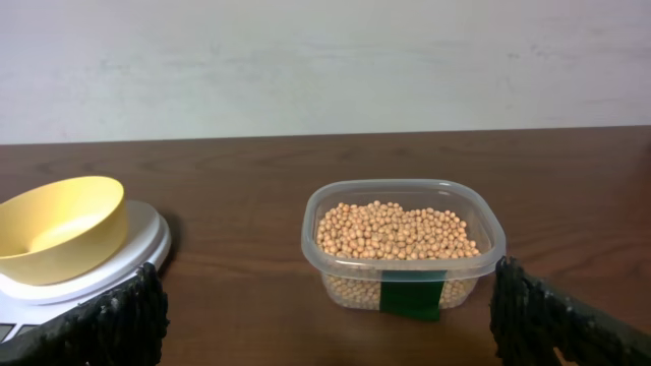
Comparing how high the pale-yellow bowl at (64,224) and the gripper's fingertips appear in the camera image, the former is higher.
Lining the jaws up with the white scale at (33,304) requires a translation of 243 millimeters left and 136 millimeters down.
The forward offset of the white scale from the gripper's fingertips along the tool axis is 132 millimeters.
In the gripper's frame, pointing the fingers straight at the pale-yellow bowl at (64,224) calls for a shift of 265 millimeters left and 108 millimeters down.
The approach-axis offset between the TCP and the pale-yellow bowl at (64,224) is 212 millimeters.
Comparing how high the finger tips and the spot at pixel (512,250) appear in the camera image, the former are lower.
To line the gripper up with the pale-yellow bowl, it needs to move 265 millimeters left.
